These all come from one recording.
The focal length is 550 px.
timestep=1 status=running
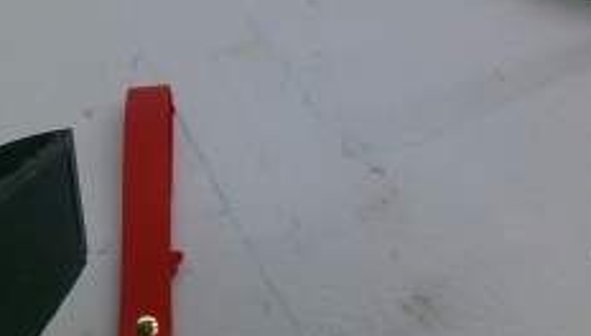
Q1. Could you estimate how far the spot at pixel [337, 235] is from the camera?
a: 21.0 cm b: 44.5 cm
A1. a: 21.0 cm

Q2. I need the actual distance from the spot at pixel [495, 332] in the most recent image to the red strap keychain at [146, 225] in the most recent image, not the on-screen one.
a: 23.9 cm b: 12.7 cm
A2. b: 12.7 cm

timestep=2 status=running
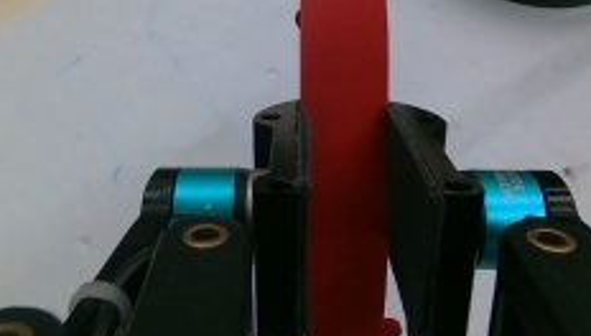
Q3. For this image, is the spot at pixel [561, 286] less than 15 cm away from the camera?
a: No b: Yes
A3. b: Yes

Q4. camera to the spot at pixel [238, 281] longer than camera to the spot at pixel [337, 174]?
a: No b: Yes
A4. a: No

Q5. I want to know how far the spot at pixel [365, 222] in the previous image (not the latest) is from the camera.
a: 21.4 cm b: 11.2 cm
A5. a: 21.4 cm

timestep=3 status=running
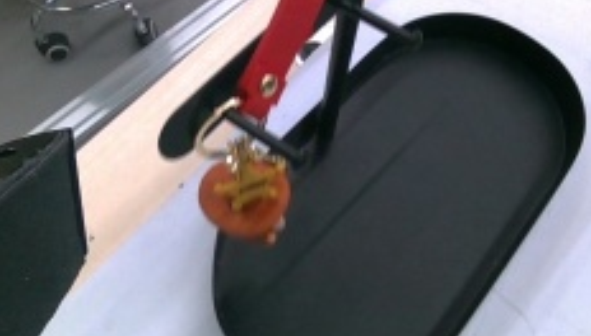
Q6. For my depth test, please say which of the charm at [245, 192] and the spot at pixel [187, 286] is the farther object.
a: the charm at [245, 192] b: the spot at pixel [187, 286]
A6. b: the spot at pixel [187, 286]

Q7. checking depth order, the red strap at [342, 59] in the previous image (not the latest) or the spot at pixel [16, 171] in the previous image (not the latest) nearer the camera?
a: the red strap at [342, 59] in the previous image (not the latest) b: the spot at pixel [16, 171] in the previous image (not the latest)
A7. a: the red strap at [342, 59] in the previous image (not the latest)

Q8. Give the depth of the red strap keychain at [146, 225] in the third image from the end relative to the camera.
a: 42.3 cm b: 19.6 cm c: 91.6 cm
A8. b: 19.6 cm

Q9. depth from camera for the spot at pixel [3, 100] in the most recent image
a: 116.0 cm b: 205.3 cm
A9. a: 116.0 cm

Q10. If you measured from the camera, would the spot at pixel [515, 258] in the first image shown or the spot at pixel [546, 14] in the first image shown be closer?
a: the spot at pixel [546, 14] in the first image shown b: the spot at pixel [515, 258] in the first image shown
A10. b: the spot at pixel [515, 258] in the first image shown

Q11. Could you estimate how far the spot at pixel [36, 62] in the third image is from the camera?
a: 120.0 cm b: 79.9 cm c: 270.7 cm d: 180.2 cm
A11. a: 120.0 cm

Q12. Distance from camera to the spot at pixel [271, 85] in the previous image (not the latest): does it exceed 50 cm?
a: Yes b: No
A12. b: No

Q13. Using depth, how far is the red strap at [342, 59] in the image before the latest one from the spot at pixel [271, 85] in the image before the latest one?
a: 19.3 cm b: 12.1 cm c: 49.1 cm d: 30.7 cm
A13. a: 19.3 cm

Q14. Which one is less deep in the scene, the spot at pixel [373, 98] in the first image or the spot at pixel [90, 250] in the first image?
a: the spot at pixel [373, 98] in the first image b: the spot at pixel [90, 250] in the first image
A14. b: the spot at pixel [90, 250] in the first image

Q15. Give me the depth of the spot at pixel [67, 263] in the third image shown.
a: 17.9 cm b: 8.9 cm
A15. b: 8.9 cm

